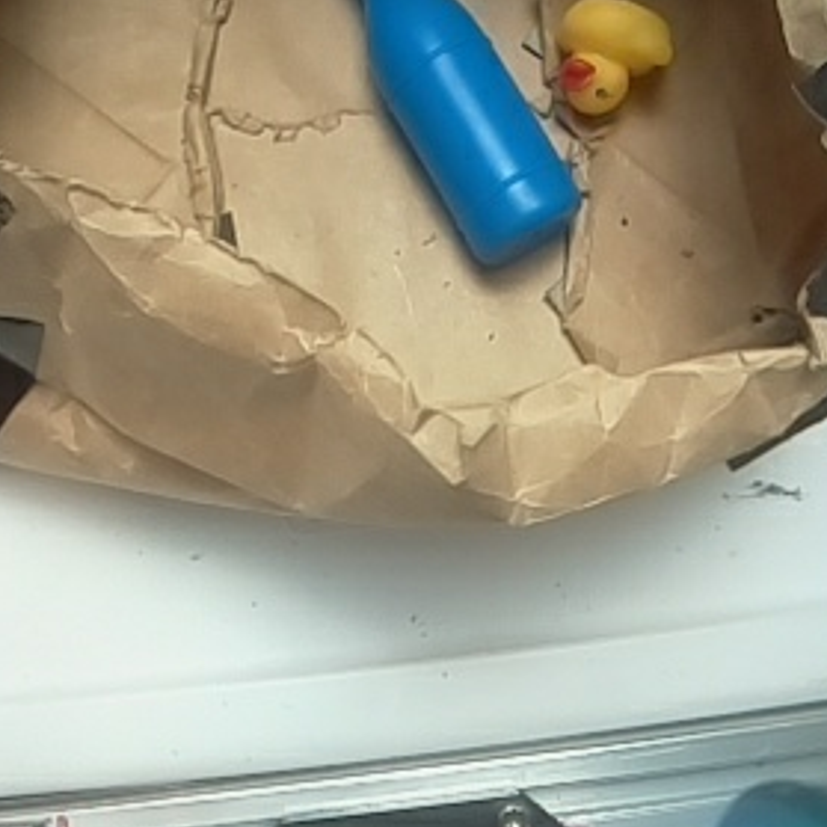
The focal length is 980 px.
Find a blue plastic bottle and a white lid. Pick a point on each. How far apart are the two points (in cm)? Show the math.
Blue plastic bottle: at (443, 78), depth ≈ 27.1 cm
White lid: at (377, 638), depth ≈ 28.5 cm
Offset in the image plane ≈ 15.9 cm
Depth offset = 28.5 - 27.1 = 1.4 cm
Straight-line distance = √(offset in the image plane² + depth offset²) = √(15.9² + 1.4²) = 16.0 cm
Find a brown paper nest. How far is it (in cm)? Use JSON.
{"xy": [377, 413], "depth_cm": 18.3}
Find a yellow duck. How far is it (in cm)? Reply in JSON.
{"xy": [612, 48], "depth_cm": 27.4}
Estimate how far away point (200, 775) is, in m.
0.284
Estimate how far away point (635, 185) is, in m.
0.292
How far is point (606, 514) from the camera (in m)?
0.286
